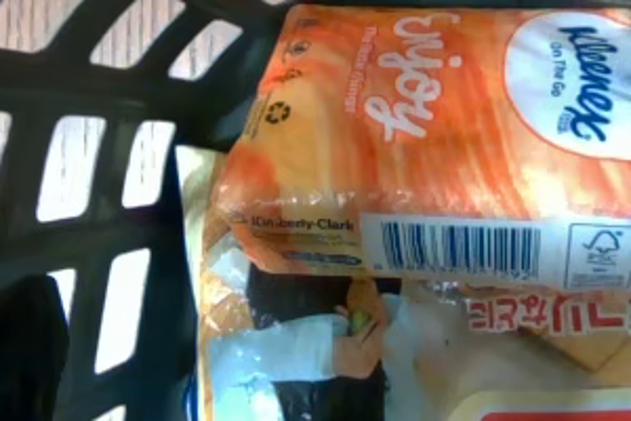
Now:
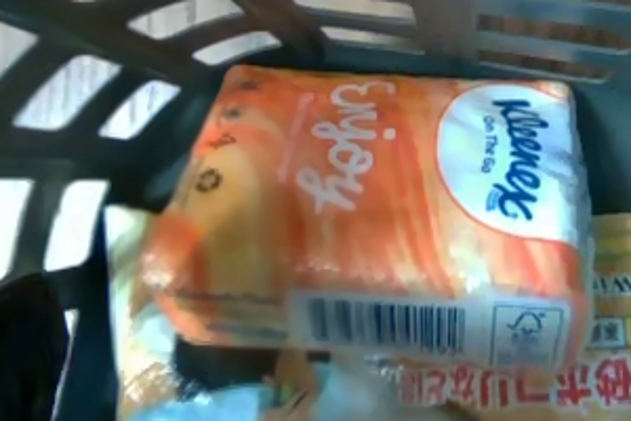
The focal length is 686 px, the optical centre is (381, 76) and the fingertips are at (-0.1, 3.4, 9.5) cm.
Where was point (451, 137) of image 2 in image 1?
[518, 63]
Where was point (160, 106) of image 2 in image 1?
[224, 48]
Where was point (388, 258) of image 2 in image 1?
[461, 181]
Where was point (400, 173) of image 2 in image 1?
[469, 99]
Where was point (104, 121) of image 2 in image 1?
[172, 60]
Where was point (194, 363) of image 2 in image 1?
[269, 292]
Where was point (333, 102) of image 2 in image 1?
[397, 33]
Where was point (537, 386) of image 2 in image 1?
[611, 311]
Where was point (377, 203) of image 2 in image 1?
[447, 128]
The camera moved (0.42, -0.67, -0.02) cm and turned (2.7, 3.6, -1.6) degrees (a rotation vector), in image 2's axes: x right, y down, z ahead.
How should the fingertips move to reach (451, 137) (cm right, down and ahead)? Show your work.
Same point in image 1: (518, 63)
Lens distortion: small
Corrected for the turn = (518, 63) rotated by (-2.7, -3.6, 1.6) degrees = (474, 99)
Shift in y = 99 - 137 = -38 px
Pixels from centre = 99 - 76 = 23 px
Depth = (focal length · move down - pixels from centre · move ahead) / shift = (686 · (-0.67) - 23 · (-0.02)) / (-38) = (-459.62 - (-0.46)) / (-38) = -459.16 / (-38) = 12.1 cm
Right of the camera = (x - centre x) · depth / focal length = (451 - 381) · 12.1 / 686 = 1.2 cm
Down from the camera = (y - centre y) · depth / focal length = (137 - 76) · 12.1 / 686 = 1.1 cm
From the fingertips = (right, down, depth) - fingertips = (1.2, 1.1, 12.1) - (-0.1, 3.4, 9.5) = (1.3, -2.3, 2.6) cm
Between the fingers? no
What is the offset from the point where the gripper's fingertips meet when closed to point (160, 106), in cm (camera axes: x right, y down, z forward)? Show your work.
Same point in image 1: (224, 48)
Lens distortion: small
Corrected for the turn = (224, 48) rotated by (-2.7, -3.6, 1.6) degrees = (179, 75)
Shift in y = 75 - 106 = -31 px
Pixels from centre = 75 - 76 = -1 px
Depth = (focal length · move down - pixels from centre · move ahead) / shift = (686 · (-0.67) - (-1) · (-0.02)) / (-31) = (-459.62 - 0.02) / (-31) = -459.64 / (-31) = 14.8 cm
Right of the camera = (x - centre x) · depth / focal length = (160 - 381) · 14.8 / 686 = -4.8 cm
Down from the camera = (y - centre y) · depth / focal length = (106 - 76) · 14.8 / 686 = 0.6 cm
From the fingertips = (right, down, depth) - fingertips = (-4.8, 0.6, 14.8) - (-0.1, 3.4, 9.5) = (-4.7, -2.8, 5.3) cm
Between the fingers? no
